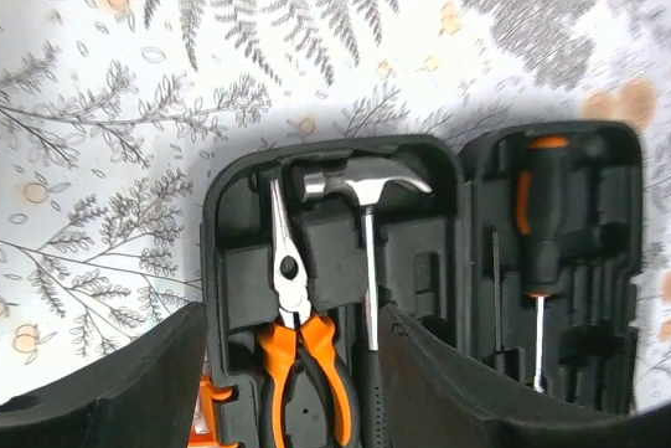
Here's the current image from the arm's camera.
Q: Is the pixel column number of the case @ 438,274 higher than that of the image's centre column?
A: yes
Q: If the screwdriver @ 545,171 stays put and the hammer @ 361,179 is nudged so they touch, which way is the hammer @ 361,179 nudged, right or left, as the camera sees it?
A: right
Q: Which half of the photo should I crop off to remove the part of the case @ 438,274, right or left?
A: right
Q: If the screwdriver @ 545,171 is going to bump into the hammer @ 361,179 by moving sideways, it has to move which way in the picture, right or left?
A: left
